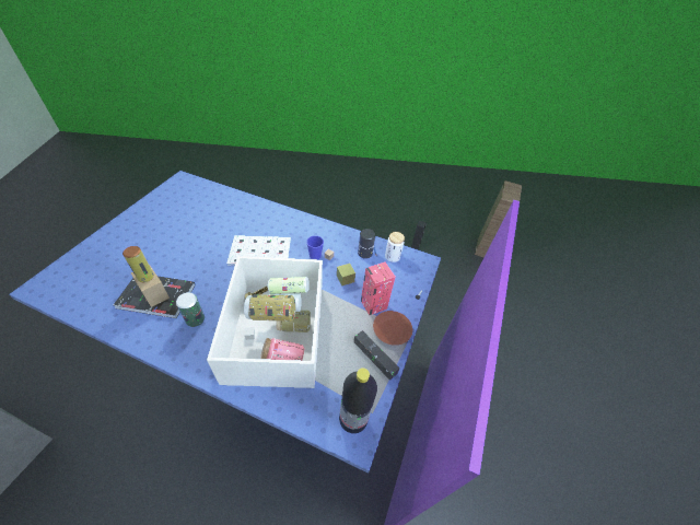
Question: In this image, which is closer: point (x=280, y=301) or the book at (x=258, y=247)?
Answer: point (x=280, y=301)

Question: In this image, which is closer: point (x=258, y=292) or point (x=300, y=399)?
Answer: point (x=300, y=399)

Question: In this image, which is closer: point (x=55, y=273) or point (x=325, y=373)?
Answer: point (x=325, y=373)

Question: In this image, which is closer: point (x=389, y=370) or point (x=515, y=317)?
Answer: point (x=389, y=370)

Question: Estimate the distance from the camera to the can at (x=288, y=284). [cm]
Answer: 119.2 centimeters

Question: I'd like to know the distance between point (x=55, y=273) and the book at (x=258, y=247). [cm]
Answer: 76.8 centimeters

